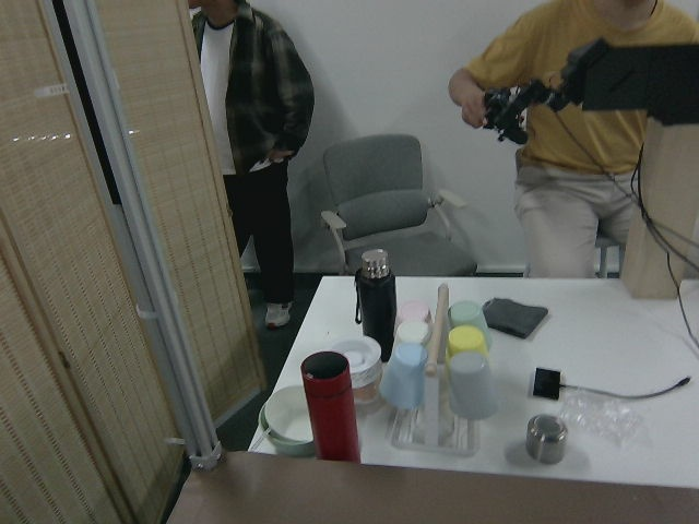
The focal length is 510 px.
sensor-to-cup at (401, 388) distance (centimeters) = 76.9
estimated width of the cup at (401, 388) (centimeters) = 6.6
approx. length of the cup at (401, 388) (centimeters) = 10.1
